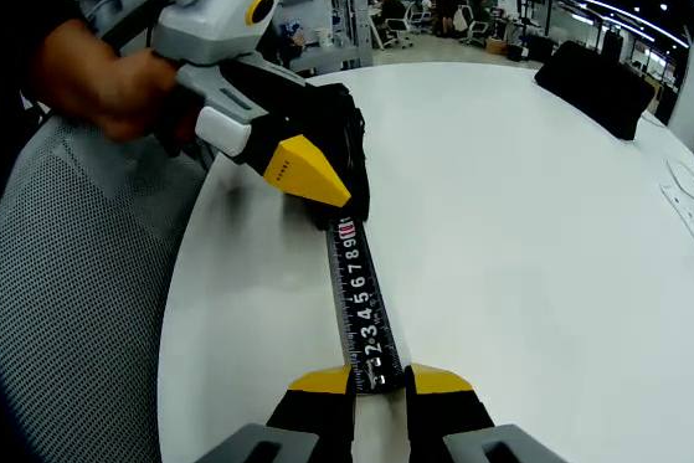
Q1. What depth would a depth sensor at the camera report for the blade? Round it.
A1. ~13cm

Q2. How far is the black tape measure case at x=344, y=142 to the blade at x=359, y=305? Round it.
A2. ~10cm

